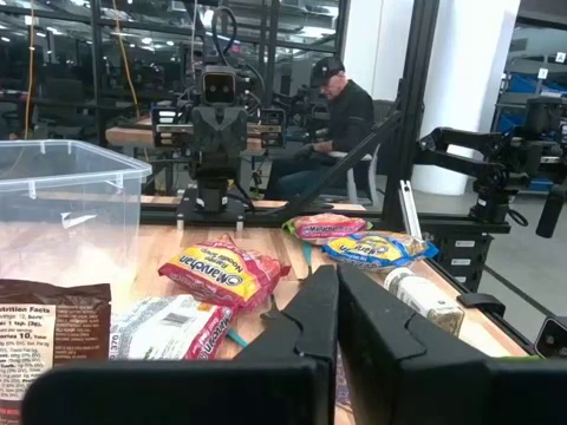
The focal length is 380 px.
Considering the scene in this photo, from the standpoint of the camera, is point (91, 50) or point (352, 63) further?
point (352, 63)

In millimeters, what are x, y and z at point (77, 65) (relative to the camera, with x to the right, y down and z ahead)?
(-2159, -1546, 4132)

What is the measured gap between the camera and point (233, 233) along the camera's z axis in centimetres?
70.6

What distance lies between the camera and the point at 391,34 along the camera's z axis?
4.460m

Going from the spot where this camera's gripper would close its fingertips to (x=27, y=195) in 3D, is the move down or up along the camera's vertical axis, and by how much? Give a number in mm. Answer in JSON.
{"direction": "up", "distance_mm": 37}

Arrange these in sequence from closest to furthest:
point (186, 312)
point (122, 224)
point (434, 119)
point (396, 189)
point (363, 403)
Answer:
point (363, 403)
point (186, 312)
point (122, 224)
point (396, 189)
point (434, 119)

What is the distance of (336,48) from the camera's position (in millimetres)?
4604

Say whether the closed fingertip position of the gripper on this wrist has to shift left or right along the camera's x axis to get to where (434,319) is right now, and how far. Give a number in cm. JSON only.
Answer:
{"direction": "right", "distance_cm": 14.9}

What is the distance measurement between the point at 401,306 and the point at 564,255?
389.8 centimetres

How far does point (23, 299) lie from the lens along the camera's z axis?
253 mm

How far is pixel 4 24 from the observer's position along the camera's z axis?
395.6 cm

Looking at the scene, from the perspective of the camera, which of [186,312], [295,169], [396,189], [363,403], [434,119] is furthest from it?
[434,119]

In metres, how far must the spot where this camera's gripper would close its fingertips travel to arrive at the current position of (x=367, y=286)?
0.021

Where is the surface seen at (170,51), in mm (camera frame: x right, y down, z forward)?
(-1217, -1750, 4226)

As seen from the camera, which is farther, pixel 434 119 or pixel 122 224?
pixel 434 119

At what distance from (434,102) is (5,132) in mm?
4752

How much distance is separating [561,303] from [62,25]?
16.588ft

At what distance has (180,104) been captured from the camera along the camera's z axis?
1.842ft

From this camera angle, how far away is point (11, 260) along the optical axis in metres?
0.402

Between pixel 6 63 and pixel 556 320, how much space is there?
16.573ft

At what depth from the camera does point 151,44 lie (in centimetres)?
418.3

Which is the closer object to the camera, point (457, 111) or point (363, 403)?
point (363, 403)

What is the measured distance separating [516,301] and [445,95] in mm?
2838

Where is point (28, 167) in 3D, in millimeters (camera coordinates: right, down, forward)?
(-380, -68, 591)

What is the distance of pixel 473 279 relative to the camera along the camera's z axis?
0.831m

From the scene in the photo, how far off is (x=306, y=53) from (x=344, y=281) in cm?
486.5

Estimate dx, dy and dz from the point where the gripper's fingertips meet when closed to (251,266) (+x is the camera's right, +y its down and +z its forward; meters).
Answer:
(-0.056, 0.047, 0.370)
